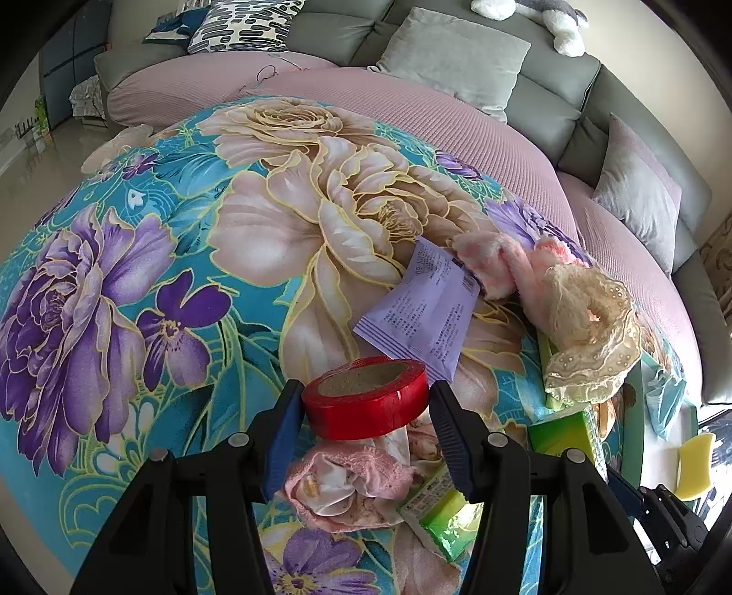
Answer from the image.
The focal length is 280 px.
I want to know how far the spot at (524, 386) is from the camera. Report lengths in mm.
It's about 175 mm away.
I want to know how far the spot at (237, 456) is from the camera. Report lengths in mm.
It's about 66 mm away.
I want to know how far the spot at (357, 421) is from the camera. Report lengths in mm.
It's about 94 mm away.
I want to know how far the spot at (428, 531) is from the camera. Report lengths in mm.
It's about 89 mm away.
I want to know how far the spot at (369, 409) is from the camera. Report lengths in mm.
It's about 93 mm away.
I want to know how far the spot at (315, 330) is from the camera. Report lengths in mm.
It's about 164 mm away.
